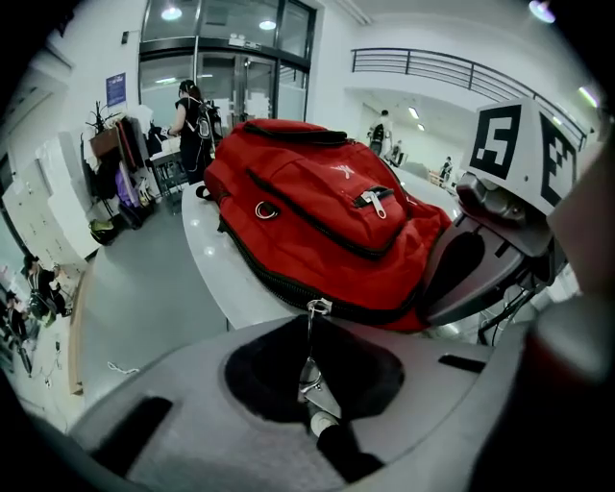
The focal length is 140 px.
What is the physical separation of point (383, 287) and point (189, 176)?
176.9 centimetres

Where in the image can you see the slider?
(317, 308)

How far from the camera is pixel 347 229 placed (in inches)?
5.83

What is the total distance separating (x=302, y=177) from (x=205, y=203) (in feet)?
0.682

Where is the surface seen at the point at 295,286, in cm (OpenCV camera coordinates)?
(-1.0, 3.5, 11.9)

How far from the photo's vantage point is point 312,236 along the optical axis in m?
0.161

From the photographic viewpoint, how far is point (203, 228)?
0.629ft

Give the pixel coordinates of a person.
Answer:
(187, 107)

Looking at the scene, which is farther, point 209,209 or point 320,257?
point 209,209

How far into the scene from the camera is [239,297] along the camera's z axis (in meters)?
0.126

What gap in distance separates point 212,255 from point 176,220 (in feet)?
6.483

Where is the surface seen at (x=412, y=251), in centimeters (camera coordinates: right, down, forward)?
(12.4, 0.7, 15.0)

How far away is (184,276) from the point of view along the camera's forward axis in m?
0.939

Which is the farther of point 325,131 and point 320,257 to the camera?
point 325,131

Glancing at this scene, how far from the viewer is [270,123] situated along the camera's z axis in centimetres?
17.3

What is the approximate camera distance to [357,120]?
390.0 cm

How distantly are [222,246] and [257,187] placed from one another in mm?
92

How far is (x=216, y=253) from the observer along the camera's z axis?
0.161 m

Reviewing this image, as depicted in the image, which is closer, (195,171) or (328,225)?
(328,225)
